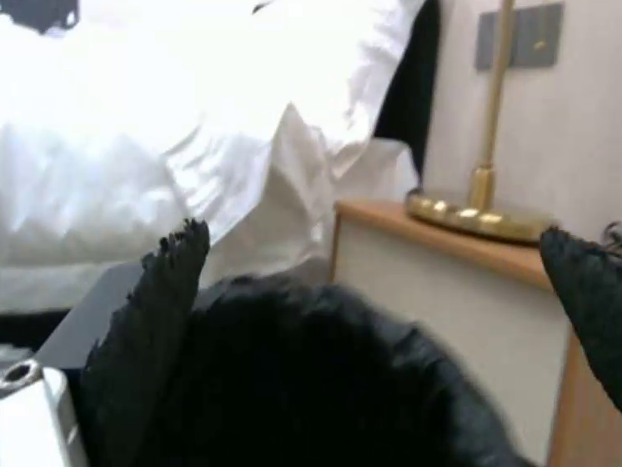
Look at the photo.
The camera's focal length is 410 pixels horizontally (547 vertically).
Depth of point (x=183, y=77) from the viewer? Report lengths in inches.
21.3

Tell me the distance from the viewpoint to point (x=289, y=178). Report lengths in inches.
21.4

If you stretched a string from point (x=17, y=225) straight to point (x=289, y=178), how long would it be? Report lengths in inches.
11.7

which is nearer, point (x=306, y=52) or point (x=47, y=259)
point (x=47, y=259)

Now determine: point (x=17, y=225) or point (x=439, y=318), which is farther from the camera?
point (x=439, y=318)

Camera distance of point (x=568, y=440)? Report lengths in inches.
16.2

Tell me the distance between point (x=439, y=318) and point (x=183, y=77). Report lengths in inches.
16.0

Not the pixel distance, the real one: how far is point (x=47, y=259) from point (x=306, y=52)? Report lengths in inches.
23.0

